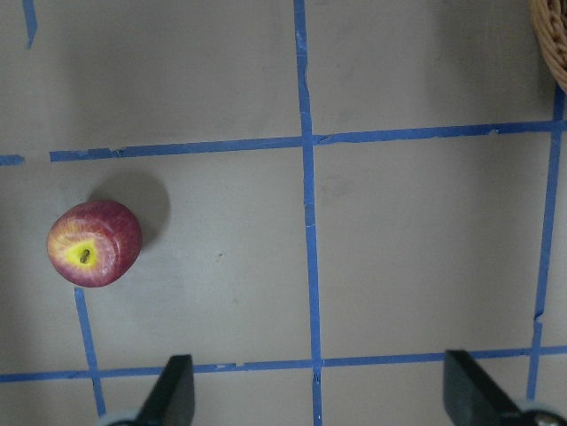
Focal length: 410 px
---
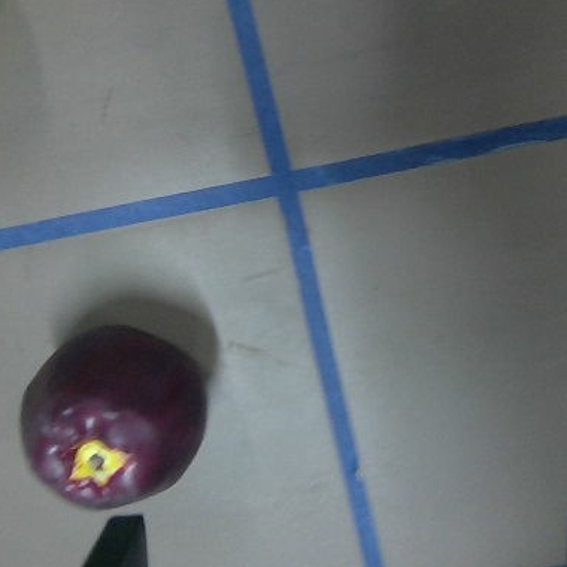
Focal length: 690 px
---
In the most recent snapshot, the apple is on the left.
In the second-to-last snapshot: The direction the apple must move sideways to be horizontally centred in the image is right.
